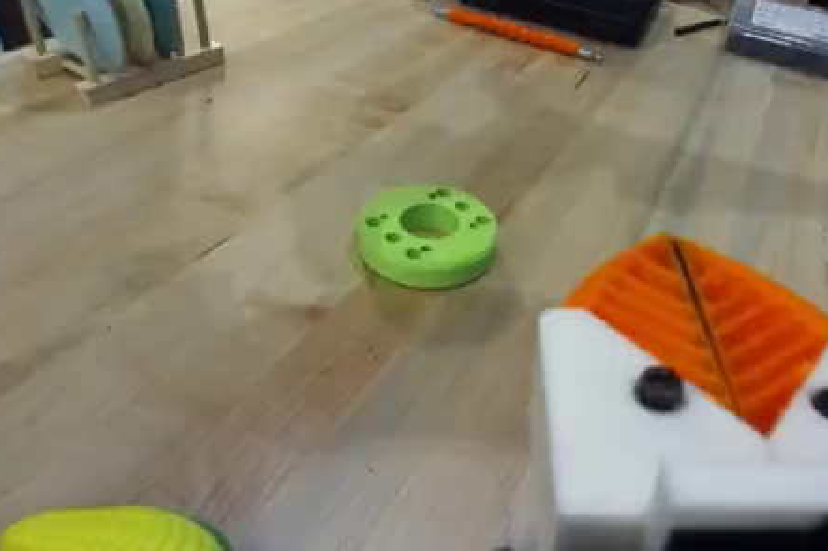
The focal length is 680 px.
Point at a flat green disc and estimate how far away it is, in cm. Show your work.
Position in the image: (426, 237)
Opposite edges: (354, 237), (497, 237)
Apparent span = 497 - 354 = 143 px
Actual span ≈ 8.7 cm
Distance from the camera = focal length * actual span / apparent span = 680 * 8.7 / 143 = 41.4 cm
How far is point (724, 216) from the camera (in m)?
0.520
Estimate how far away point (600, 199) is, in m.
0.516
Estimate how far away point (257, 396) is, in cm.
33.2
